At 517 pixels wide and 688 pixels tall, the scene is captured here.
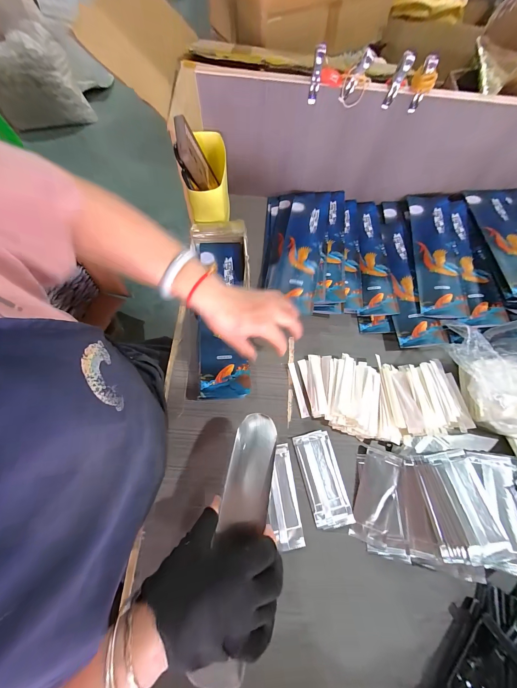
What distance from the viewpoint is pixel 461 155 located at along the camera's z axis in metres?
0.439

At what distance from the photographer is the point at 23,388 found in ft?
0.504

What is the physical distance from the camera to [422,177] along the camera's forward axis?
48.6cm

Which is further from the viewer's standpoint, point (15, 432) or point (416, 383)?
point (416, 383)

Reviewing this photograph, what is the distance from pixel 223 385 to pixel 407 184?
543mm

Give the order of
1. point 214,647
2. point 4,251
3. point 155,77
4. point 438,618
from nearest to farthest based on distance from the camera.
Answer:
point 4,251, point 214,647, point 438,618, point 155,77

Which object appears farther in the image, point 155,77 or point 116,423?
point 155,77

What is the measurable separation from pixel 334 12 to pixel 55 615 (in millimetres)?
1204

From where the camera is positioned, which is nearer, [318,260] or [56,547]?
[56,547]

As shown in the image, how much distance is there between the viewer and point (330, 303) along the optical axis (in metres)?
0.434

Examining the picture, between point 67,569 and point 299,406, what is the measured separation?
313 mm

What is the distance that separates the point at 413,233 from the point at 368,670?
0.670m

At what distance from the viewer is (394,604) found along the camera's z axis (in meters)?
0.320

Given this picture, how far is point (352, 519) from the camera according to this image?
1.148 ft

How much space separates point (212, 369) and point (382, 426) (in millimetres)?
270

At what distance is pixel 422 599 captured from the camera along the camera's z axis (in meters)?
0.323

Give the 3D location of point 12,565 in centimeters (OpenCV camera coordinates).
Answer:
(-14.0, 12.7, 14.1)

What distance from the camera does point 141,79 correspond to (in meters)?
0.602

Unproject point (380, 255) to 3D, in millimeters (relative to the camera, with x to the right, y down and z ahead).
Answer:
(244, -178, 496)

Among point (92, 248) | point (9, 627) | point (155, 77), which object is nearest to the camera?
point (9, 627)

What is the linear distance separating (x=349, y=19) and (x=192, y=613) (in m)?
1.250

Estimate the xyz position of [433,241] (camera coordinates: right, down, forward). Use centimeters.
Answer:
(33.4, -19.6, 47.4)

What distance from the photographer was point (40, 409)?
158mm
